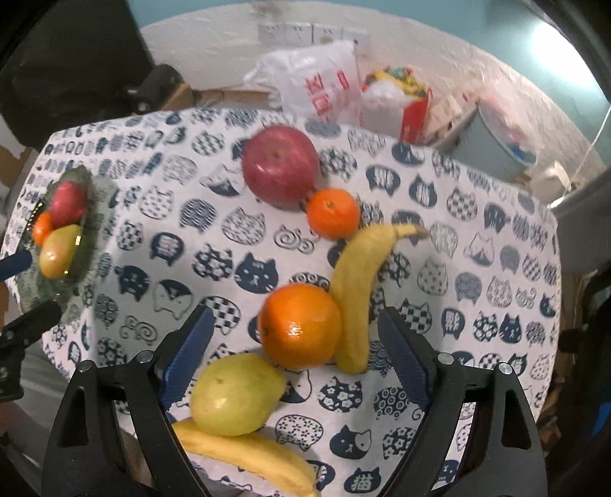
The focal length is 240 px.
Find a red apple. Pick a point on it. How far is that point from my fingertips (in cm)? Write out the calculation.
Where the fingertips would meet: pixel (297, 312), depth ≈ 12.9 cm
Red apple: pixel (281, 164), depth ≈ 18.1 cm
Forward = object depth - fingertip depth = 18.1 - 12.9 = 5.2 cm
Right of the fingertips ≈ -1.2 cm
Down from the fingertips ≈ -10.3 cm
Straight-line distance = √(forward² + right² + down²) = √(5.2² + (-1.2)² + (-10.3)²) = 11.6 cm
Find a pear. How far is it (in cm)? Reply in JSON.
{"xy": [235, 393], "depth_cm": 13.3}
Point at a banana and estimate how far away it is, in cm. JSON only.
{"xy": [359, 283], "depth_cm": 18.7}
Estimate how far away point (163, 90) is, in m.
0.64
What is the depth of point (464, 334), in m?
0.19
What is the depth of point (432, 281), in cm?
21.2
